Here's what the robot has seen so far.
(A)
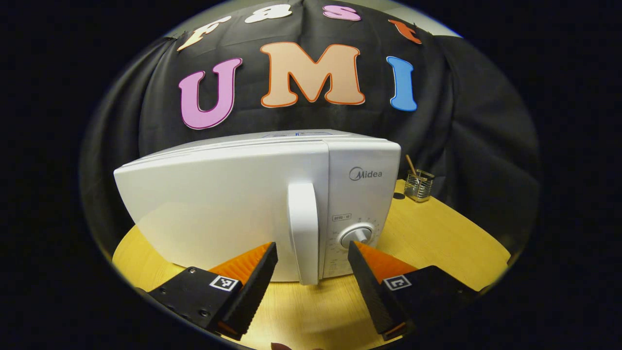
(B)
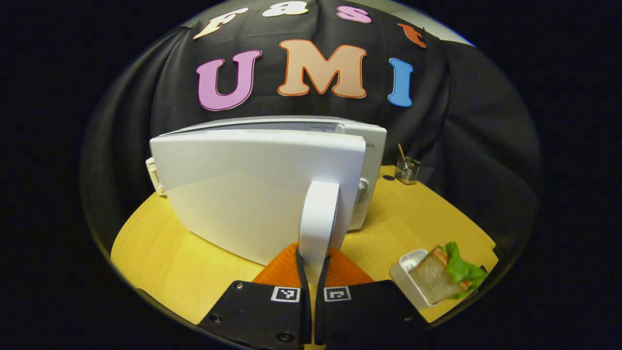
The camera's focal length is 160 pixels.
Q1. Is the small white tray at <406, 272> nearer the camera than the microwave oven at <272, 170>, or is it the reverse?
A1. the microwave oven

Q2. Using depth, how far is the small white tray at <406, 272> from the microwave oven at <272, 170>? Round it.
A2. 10 in

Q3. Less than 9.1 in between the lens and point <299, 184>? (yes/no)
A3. yes

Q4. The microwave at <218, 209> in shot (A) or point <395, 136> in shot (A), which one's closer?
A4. the microwave at <218, 209> in shot (A)

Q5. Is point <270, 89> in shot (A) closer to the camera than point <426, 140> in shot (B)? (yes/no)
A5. yes

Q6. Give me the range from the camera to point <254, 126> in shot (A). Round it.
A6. 18 in

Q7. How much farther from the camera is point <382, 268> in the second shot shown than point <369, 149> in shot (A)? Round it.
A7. 4 in

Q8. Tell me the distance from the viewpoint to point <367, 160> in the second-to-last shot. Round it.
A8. 5 in

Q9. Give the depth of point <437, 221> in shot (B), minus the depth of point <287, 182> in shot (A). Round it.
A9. 8 in

